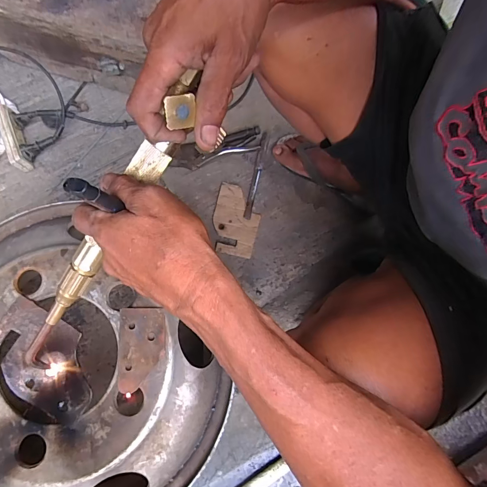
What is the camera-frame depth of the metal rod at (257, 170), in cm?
69.3
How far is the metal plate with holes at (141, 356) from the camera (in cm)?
39.6
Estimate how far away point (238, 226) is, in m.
0.67
